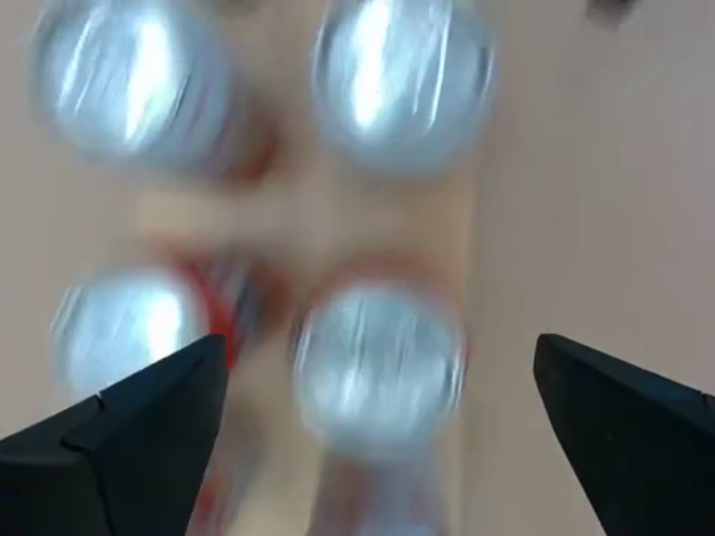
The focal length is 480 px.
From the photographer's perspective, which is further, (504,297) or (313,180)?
(504,297)

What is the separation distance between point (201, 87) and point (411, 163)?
0.240 ft

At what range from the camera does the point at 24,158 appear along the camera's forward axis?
1.022 ft

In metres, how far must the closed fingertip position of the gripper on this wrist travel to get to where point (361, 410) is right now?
0.057

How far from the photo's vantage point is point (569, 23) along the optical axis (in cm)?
30.8

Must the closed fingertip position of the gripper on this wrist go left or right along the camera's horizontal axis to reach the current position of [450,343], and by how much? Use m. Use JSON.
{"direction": "right", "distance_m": 0.025}

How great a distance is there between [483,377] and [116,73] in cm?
27.7

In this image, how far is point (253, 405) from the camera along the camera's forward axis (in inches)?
10.99

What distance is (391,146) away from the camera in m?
0.156

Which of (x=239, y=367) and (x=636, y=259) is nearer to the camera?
(x=239, y=367)

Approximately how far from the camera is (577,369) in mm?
92

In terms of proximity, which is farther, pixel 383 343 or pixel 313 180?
pixel 313 180

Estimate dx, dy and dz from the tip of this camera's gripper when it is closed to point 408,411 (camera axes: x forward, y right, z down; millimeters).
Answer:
(50, 11, 28)

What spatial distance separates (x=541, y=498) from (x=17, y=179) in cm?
41.6

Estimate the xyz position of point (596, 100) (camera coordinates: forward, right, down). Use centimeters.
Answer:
(30.9, 15.0, -10.6)

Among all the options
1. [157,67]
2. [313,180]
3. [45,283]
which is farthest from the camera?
[45,283]

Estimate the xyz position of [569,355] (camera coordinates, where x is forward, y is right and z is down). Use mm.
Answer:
(94, 41, 17)

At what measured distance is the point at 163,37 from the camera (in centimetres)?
14.5

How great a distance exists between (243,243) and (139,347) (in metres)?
0.130

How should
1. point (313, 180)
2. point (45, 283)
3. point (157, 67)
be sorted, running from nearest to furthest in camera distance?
point (157, 67), point (313, 180), point (45, 283)

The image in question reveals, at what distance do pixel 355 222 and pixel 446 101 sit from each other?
130 mm

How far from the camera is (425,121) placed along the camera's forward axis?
0.153m

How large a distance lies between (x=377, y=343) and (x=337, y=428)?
0.031m

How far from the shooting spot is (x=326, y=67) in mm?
152

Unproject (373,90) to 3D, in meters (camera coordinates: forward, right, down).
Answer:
(0.149, 0.005, -0.055)

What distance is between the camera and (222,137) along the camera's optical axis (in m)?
0.178

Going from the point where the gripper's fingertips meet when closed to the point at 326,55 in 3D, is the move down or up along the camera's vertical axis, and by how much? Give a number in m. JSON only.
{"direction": "up", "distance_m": 0.087}
